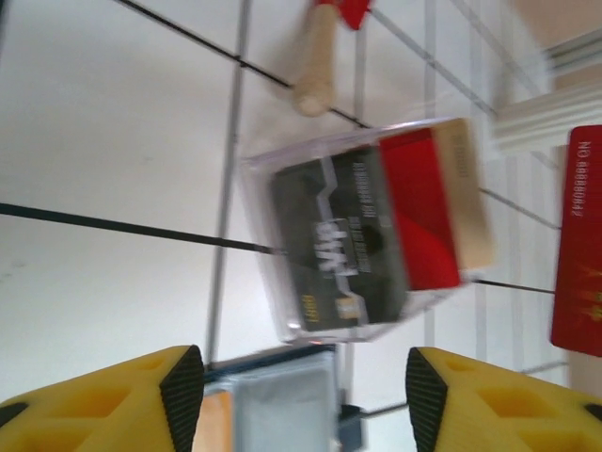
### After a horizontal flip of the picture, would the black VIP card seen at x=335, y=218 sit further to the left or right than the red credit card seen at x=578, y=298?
right

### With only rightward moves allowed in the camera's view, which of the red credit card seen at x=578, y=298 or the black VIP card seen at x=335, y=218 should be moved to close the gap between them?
the black VIP card

